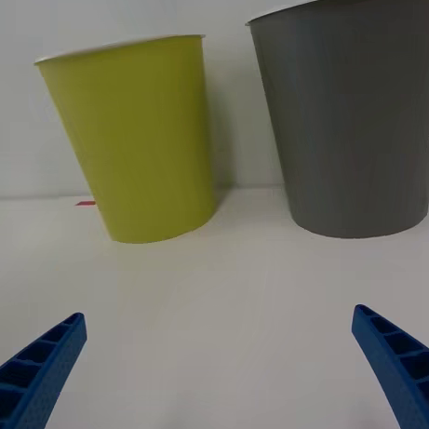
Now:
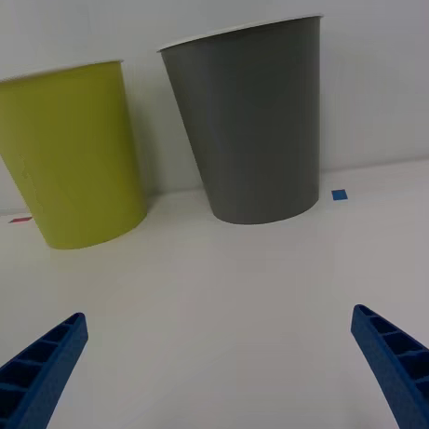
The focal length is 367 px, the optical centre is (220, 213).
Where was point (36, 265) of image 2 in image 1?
[94, 256]
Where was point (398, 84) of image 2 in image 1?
out of view
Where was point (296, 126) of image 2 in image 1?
[413, 119]
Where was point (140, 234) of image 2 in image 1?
[205, 234]
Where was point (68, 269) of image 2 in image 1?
[125, 265]
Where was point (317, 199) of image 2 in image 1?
[426, 214]
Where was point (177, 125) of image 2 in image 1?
[258, 112]
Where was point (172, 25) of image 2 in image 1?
out of view
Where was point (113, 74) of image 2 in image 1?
[192, 50]
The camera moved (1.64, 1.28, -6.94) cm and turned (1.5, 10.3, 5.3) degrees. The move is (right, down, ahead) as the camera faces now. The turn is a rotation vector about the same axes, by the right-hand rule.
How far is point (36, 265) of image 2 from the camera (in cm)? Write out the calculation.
Match in image 1: (94, 256)
Lens distortion: small
Without the rotation = (94, 256) rotated by (-1.5, -10.3, -5.3) degrees = (19, 285)
Parallax in y = 285 - 265 = 20 px
Pixels from centre = 285 - 213 = 72 px
Depth = (focal length * move down - pixels from centre * move ahead) / parallax = (367 * 1.28 - 72 * (-6.94)) / 20 = (469.76 - (-499.68)) / 20 = 969.44 / 20 = 48.5 cm
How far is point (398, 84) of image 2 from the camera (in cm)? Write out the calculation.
Match in image 1: out of view, so can't triangulate
Depth by eye ≈ 54.5 cm
